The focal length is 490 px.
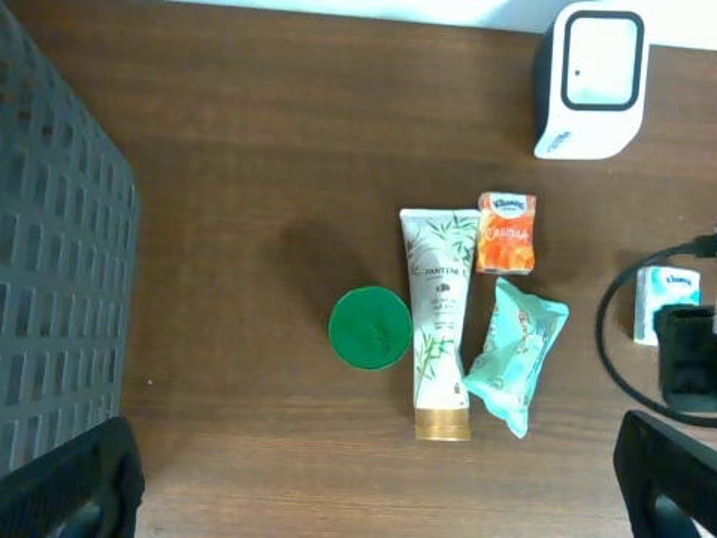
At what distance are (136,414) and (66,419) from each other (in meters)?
0.109

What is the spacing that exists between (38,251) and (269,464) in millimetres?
264

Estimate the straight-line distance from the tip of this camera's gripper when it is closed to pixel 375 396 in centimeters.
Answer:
37.0

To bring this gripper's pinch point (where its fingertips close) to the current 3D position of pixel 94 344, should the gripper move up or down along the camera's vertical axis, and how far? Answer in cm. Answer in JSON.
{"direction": "down", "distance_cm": 2.5}

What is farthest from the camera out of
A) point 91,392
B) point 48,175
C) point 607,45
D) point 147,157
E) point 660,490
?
point 147,157

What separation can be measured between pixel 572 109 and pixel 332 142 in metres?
0.230

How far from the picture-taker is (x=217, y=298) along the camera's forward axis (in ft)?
1.533

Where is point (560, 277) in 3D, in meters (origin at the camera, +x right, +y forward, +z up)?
(0.202, 0.474, -0.008)

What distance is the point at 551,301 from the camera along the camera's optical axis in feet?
1.544

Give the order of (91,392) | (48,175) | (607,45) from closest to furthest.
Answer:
(48,175)
(91,392)
(607,45)

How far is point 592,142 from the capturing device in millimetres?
456

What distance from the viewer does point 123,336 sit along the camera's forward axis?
17.77 inches

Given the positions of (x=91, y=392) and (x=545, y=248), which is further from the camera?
(x=545, y=248)

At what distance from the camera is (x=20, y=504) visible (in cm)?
6.8

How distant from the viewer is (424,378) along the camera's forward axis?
421 mm

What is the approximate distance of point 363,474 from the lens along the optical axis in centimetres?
44.5

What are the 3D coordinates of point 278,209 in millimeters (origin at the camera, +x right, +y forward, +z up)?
(-78, 481, 58)

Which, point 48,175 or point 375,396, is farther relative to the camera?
point 375,396

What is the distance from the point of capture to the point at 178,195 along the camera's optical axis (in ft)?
1.581

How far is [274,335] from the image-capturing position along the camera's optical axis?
0.463 metres

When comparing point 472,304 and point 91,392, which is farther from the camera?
point 472,304

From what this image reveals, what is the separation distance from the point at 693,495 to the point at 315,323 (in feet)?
1.330

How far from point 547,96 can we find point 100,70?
44.3cm

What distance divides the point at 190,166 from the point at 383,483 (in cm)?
35.5

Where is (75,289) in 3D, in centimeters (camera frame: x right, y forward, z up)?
(-19.9, 35.0, -1.4)

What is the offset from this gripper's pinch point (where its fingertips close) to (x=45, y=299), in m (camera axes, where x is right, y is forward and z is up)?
(-0.198, 0.213, 0.015)

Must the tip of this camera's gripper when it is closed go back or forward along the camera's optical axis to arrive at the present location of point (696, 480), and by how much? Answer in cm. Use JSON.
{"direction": "back", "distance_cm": 2.5}
